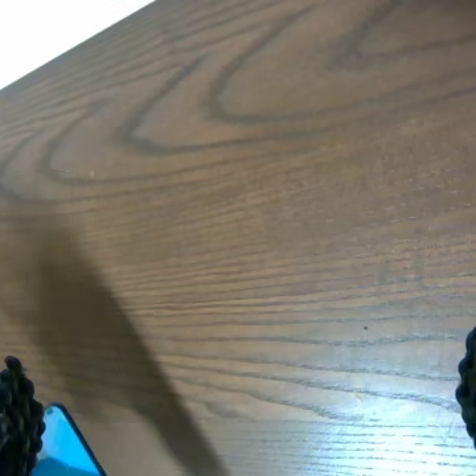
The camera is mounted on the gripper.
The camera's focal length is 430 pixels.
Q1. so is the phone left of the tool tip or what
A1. Yes.

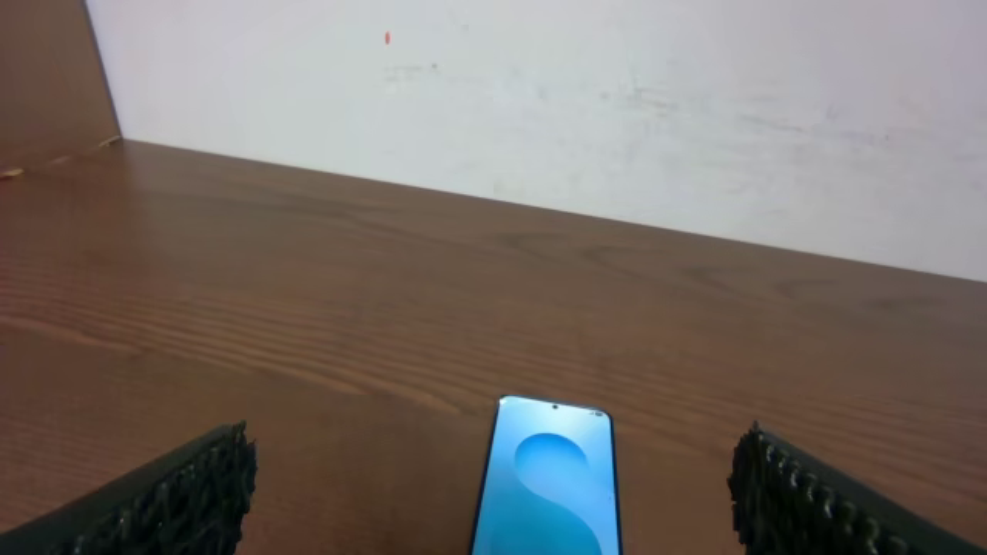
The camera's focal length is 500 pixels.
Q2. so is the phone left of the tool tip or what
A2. No.

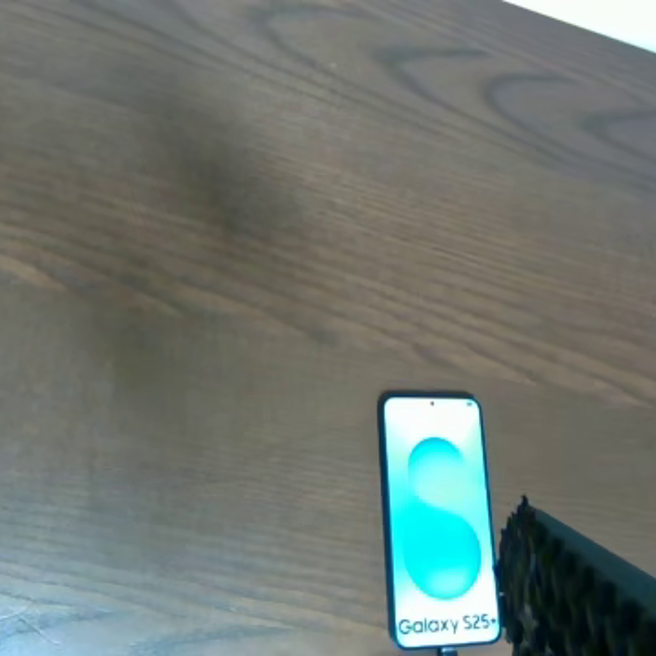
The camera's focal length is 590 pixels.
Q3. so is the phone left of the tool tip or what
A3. No.

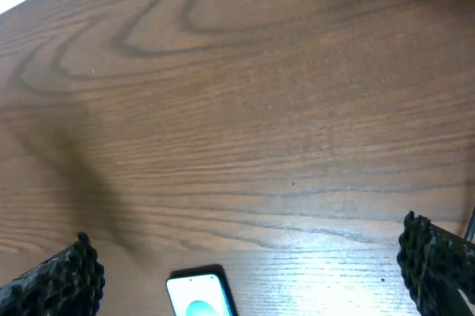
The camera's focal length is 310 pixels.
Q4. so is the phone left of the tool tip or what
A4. Yes.

